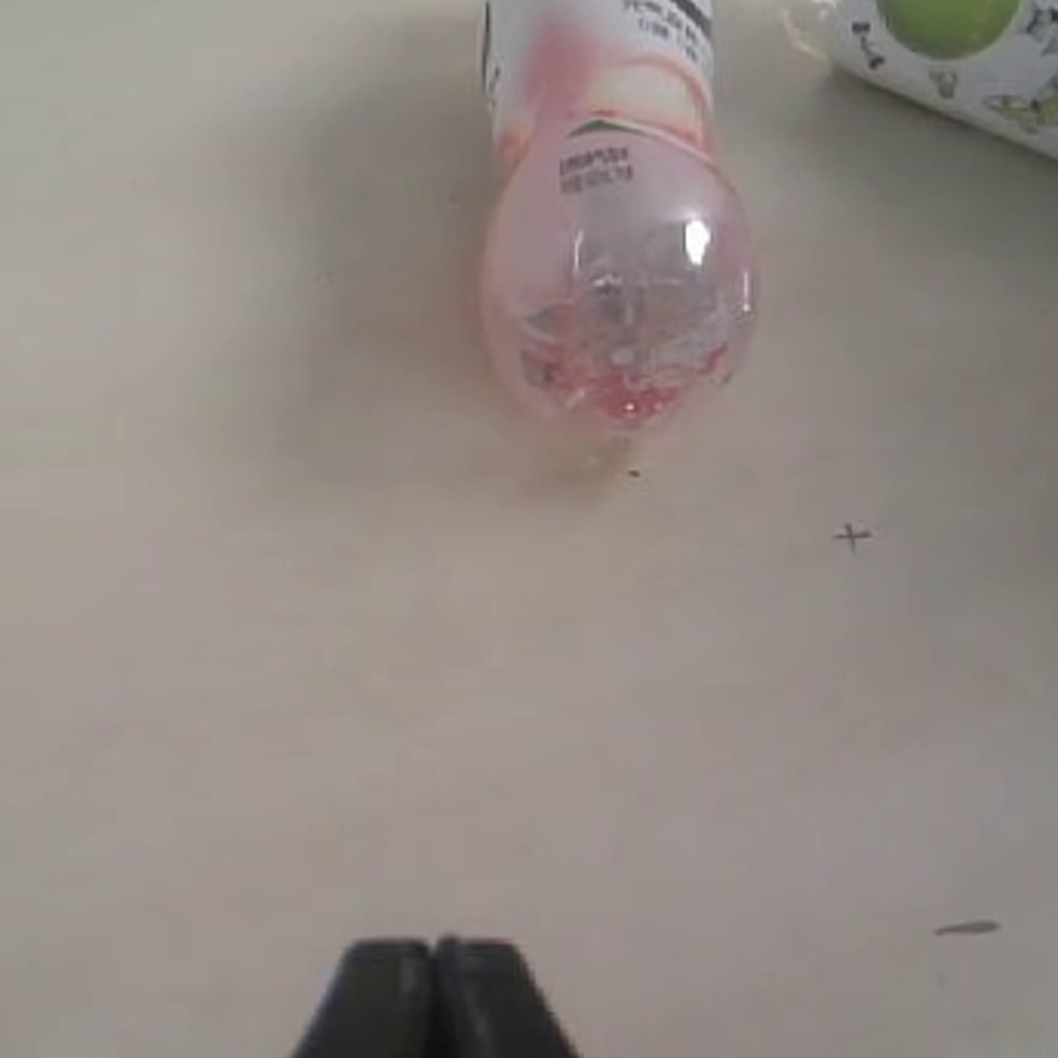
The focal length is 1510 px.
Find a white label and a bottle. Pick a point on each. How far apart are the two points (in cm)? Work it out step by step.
White label: at (576, 47), depth ≈ 38.5 cm
Bottle: at (616, 241), depth ≈ 34.2 cm
Difference across the image ≈ 6.0 cm
Depth difference = 38.5 - 34.2 = 4.3 cm
Distance = √(difference across the image² + depth difference²) = √(6.0² + 4.3²) = 7.4 cm
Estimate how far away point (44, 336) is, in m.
0.395
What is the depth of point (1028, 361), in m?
0.417
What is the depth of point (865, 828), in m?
0.323
